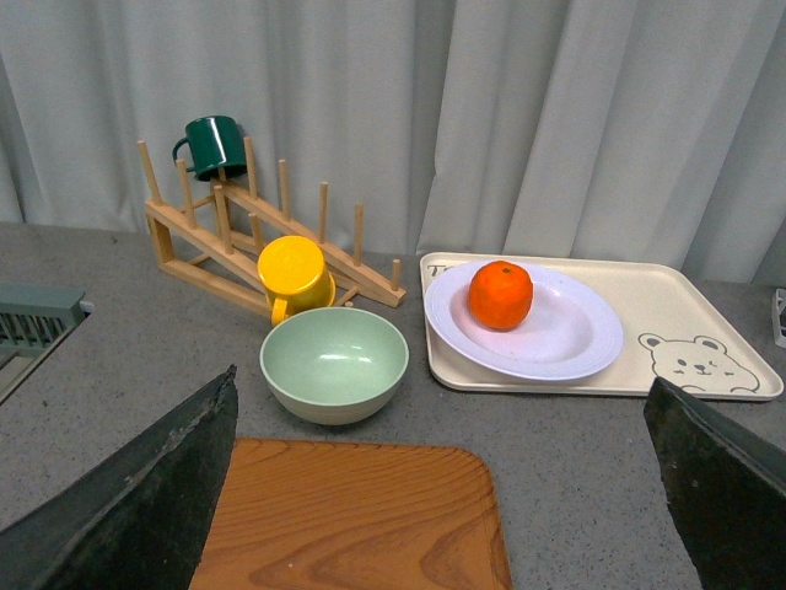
How far apart are the fingertips and the wooden board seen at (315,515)?
31.7 cm

